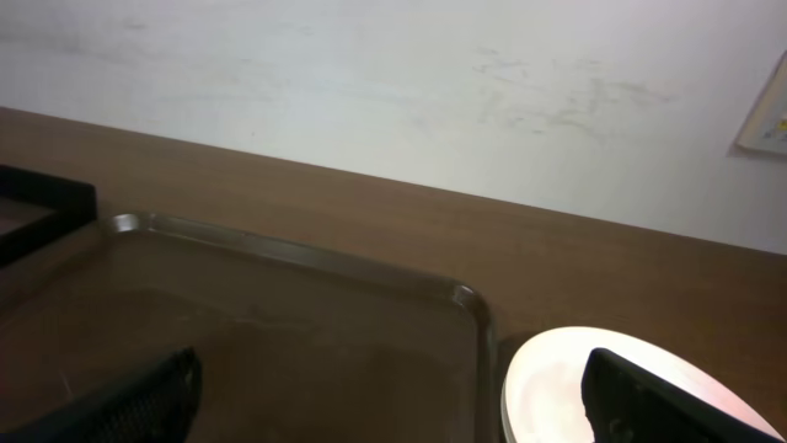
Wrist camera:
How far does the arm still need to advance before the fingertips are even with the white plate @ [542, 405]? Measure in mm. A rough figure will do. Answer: 131 millimetres
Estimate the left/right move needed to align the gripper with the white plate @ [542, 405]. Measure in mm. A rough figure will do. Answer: right: 108 millimetres
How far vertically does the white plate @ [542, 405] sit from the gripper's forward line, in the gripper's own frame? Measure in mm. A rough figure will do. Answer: down: 166 millimetres
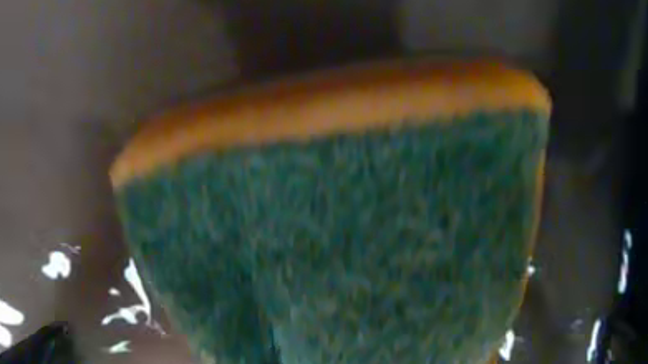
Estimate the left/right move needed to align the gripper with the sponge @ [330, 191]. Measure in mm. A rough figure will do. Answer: left: 1 millimetre
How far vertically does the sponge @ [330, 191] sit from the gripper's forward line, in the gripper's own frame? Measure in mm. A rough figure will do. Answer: up: 43 millimetres
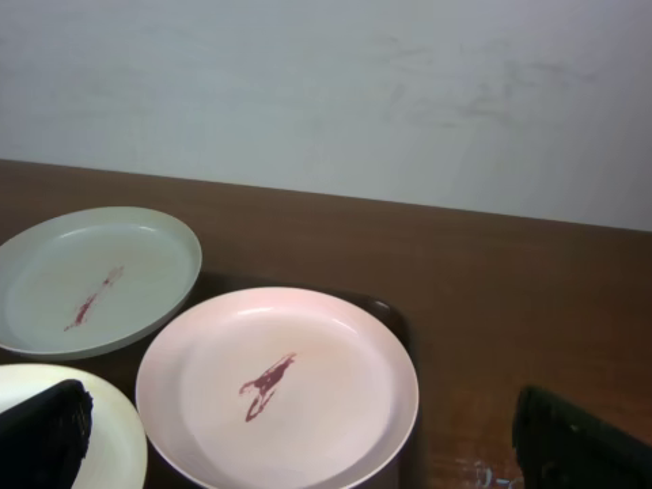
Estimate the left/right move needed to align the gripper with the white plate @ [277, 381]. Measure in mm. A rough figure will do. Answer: left: 16 millimetres
